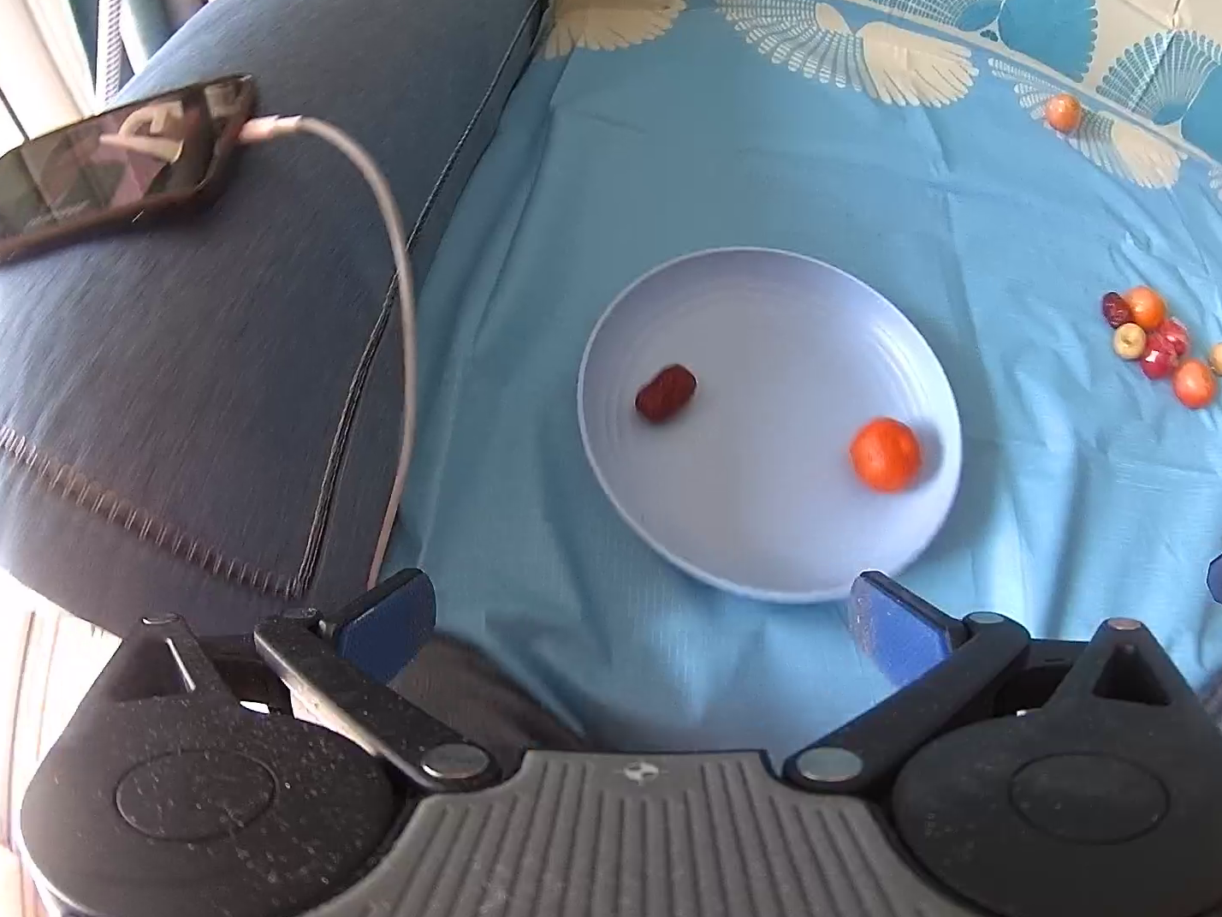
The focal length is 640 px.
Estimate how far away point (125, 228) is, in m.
0.169
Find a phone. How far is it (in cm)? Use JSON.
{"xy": [182, 157], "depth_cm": 17.6}
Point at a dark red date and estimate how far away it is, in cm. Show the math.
Pixel: (672, 389)
Edge pixels: (641, 416), (691, 372)
Size in the image = √((691 - 641)² + (416 - 372)²) = 67 px
True size ≈ 3.3 cm
Distance from the camera = focal length · true size / size in the image = 640 · 3.3 / 67 = 31.5 cm
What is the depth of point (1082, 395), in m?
0.354
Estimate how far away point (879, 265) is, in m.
0.394
